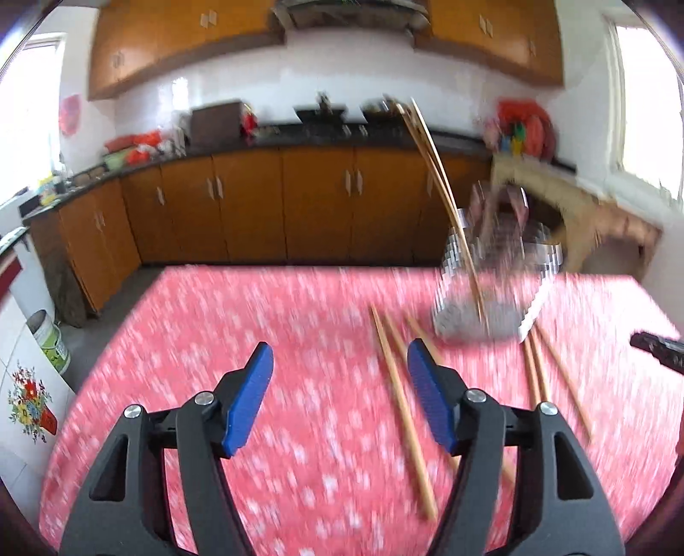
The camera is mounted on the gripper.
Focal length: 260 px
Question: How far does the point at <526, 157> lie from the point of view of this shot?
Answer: 138 cm.

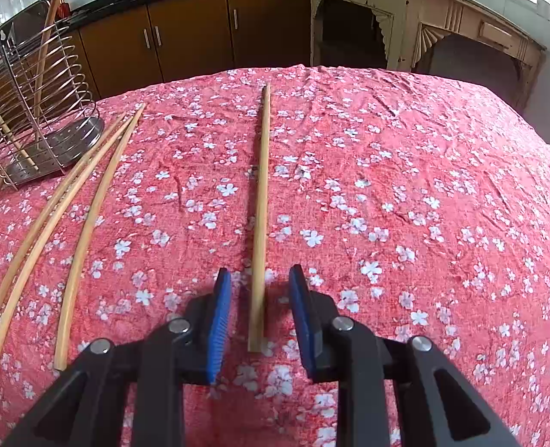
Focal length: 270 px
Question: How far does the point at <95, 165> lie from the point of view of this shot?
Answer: 19 cm.

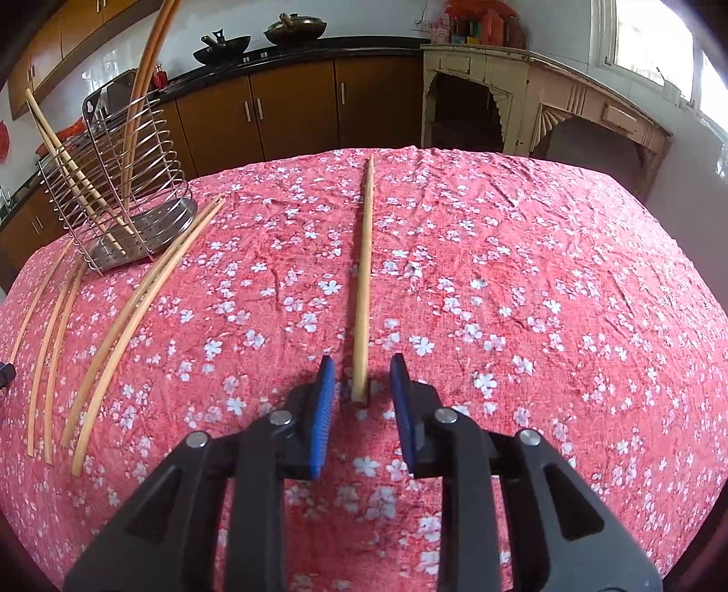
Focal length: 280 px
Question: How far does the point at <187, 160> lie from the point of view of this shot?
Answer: 108 cm.

